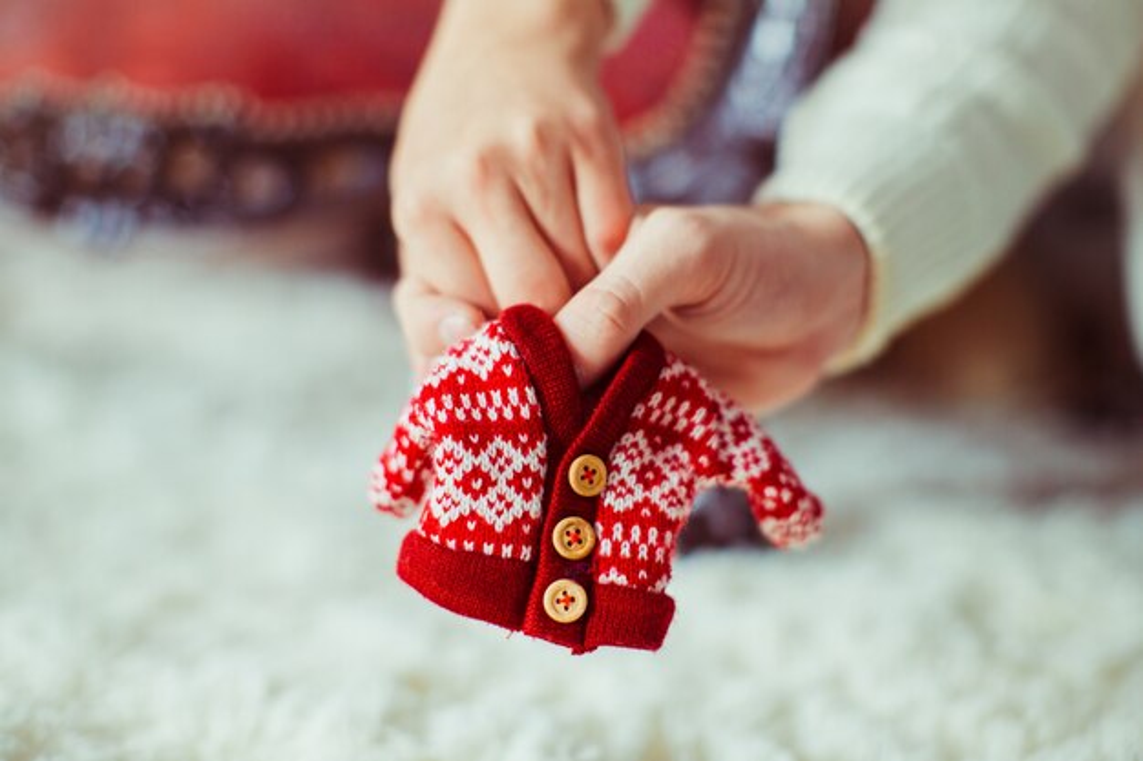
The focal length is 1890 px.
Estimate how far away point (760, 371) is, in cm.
62.8
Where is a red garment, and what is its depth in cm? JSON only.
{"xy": [568, 482], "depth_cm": 53.3}
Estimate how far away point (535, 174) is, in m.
0.586
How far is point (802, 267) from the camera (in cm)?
60.2
